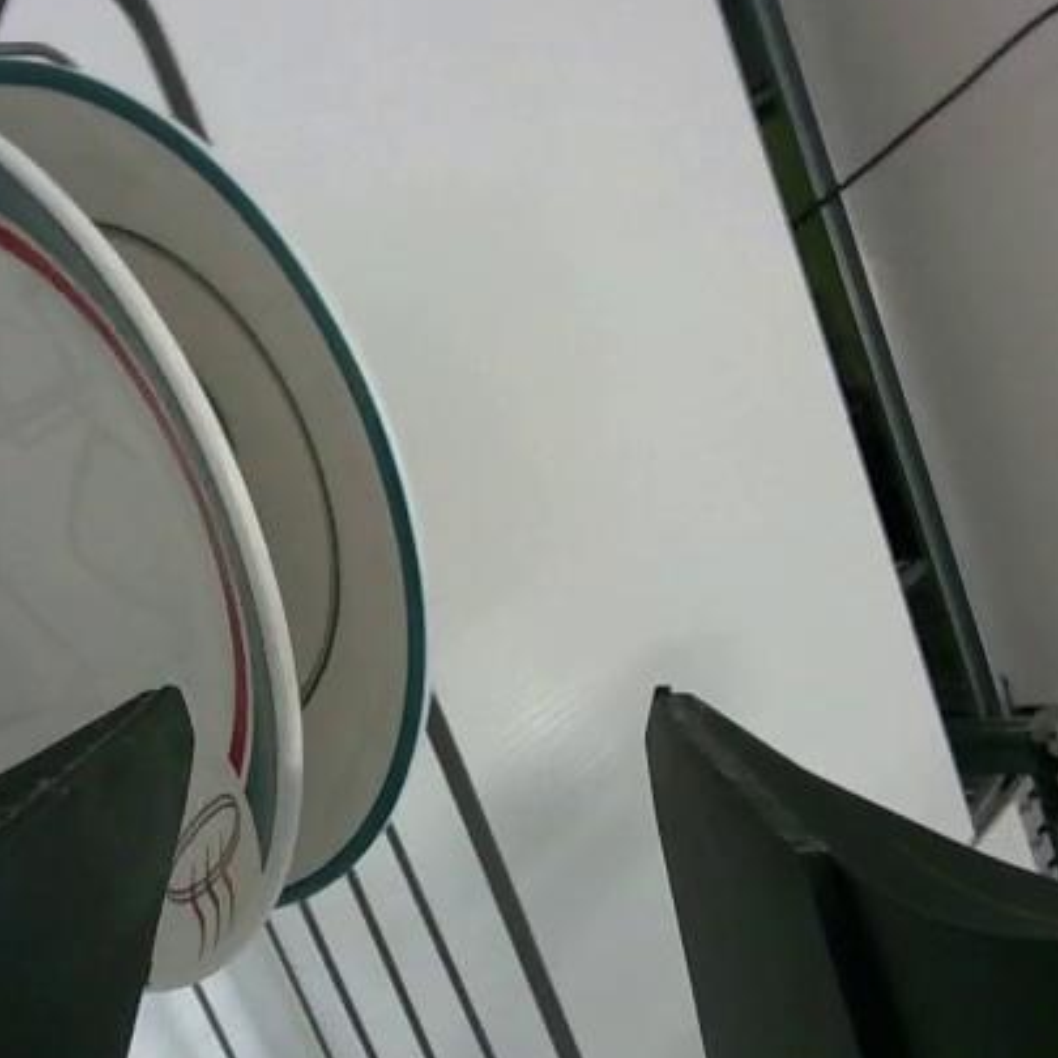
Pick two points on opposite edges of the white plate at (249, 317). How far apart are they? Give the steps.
Real size ≈ 14.5 cm
Opposite edges: (77, 74), (396, 795)
Apparent size = √((396 − 77)² + (795 − 74)²) = 788 px
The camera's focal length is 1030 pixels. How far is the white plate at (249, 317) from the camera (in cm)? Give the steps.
Distance = focal length × real size / apparent size = 1030 × 14.5 / 788 = 19.0 cm
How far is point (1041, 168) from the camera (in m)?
0.734
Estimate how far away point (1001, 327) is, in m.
0.790
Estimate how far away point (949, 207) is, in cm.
78.3
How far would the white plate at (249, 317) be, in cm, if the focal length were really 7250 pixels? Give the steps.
Distance = focal length × real size / apparent size = 7250 × 14.5 / 788 = 133.4 cm
